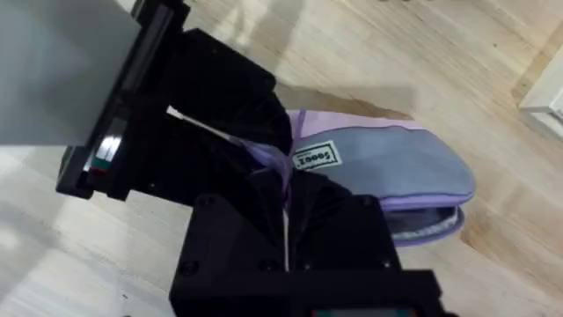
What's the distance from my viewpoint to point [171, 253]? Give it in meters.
around 0.355 m
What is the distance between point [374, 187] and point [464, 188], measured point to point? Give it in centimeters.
around 7.0 cm
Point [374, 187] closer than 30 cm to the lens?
yes
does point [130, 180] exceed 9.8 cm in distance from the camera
yes
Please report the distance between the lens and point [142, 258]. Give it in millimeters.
around 355 mm
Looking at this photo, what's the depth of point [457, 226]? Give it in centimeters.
around 23.2 cm
